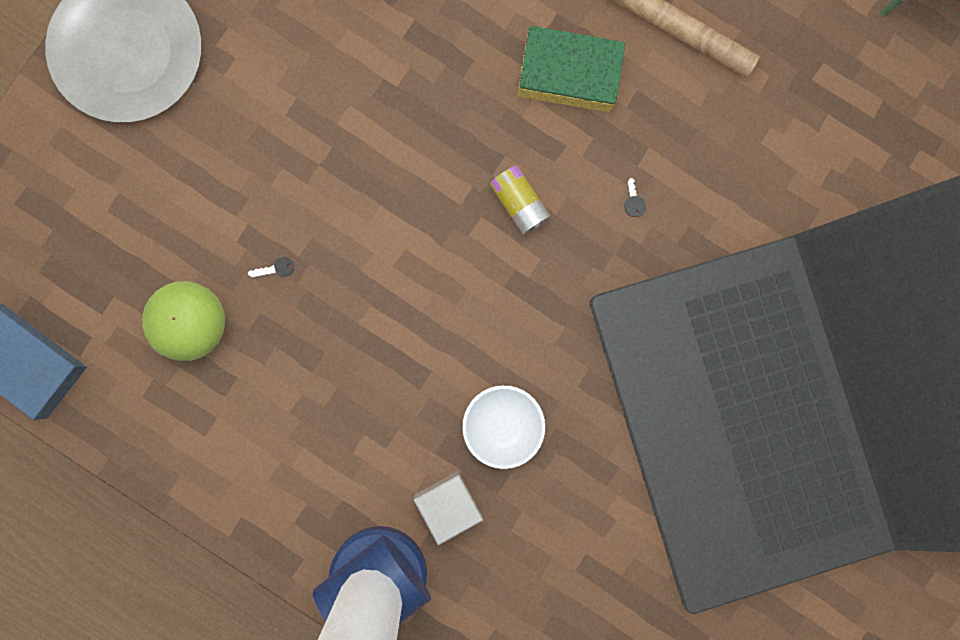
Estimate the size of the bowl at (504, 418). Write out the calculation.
Physical size ≈ 8.0 cm
Edge pixels: (504, 386), (504, 468)
Apparent size = 468 - 386 = 82 px
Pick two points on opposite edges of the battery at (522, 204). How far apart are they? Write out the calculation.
Physical size ≈ 6.3 cm
Edge pixels: (501, 173), (537, 226)
Apparent size = √((537 - 501)² + (226 - 173)²) = 64 px
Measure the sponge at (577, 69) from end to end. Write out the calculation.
Physical size ≈ 9.6 cm
Edge pixels: (523, 60), (619, 77)
Apparent size = √((619 - 523)² + (77 - 60)²) = 97 px
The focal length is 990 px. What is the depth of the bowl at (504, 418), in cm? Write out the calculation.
Depth = focal length × physical size / apparent size = 990 × 8.0 / 82 = 96.6 cm
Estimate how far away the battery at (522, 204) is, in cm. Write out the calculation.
Depth = focal length × physical size / apparent size = 990 × 6.3 / 64 = 97.5 cm
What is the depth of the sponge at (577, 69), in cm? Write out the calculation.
Depth = focal length × physical size / apparent size = 990 × 9.6 / 97 = 98.0 cm
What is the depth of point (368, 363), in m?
0.990
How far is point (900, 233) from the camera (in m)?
0.892
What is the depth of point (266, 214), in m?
0.997
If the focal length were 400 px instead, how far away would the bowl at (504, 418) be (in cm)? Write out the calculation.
Depth = focal length × physical size / apparent size = 400 × 8.0 / 82 = 39.0 cm
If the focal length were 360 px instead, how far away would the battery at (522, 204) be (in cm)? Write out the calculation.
Depth = focal length × physical size / apparent size = 360 × 6.3 / 64 = 35.4 cm
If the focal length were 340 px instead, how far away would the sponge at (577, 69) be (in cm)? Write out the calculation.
Depth = focal length × physical size / apparent size = 340 × 9.6 / 97 = 33.6 cm
